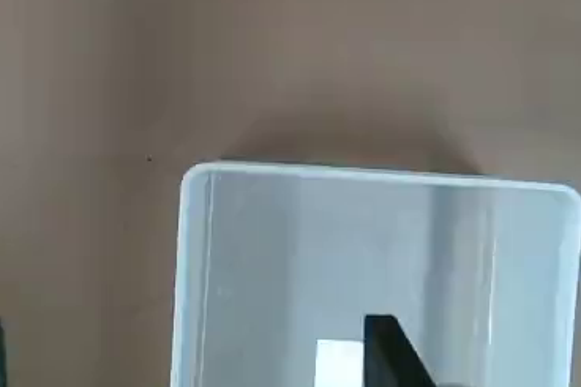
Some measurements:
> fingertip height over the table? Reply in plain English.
The tool tip's height over the table is 30.5 centimetres.
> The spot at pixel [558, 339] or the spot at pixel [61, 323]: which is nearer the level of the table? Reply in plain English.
The one that's lower is the spot at pixel [61, 323].
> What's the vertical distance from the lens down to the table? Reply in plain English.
The lens's height over the table is 45.9 centimetres.
